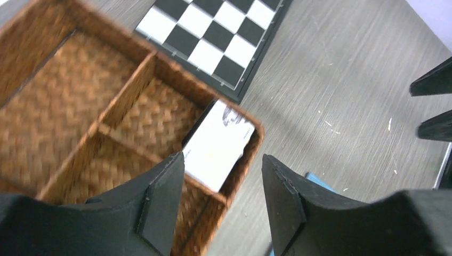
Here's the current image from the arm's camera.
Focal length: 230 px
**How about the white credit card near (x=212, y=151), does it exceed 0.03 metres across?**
Yes

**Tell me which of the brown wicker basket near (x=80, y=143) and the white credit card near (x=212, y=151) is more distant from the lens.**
white credit card

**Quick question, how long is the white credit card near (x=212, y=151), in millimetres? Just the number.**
86

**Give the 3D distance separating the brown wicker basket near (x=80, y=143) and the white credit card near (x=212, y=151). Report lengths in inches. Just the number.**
4.9

